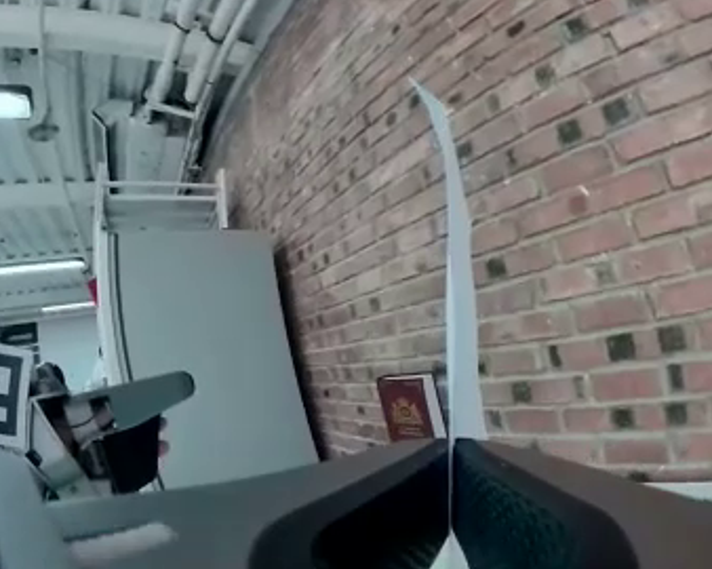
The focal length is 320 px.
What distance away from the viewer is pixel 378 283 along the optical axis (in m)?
0.789

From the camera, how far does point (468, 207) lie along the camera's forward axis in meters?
0.553

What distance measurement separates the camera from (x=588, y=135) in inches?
14.15

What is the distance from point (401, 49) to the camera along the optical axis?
26.17 inches

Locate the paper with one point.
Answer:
(462,321)

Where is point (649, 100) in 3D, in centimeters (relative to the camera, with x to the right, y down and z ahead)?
(38.3, -26.6, 27.7)

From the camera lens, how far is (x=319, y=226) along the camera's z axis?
1002 mm

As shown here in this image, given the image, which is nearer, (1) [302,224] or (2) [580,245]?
(2) [580,245]

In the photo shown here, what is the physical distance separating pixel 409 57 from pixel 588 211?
21.55 inches

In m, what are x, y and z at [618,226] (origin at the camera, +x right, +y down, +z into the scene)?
(0.360, -0.085, 0.341)

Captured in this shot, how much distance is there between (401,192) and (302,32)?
36.12 inches

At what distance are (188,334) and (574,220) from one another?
988mm

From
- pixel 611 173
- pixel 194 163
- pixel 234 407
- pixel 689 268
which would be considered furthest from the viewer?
pixel 194 163

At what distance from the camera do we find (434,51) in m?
0.584

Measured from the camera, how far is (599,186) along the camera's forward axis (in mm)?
357

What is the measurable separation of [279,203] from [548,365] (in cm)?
108.8

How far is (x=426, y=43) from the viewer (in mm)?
600

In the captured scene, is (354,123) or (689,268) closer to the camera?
(689,268)
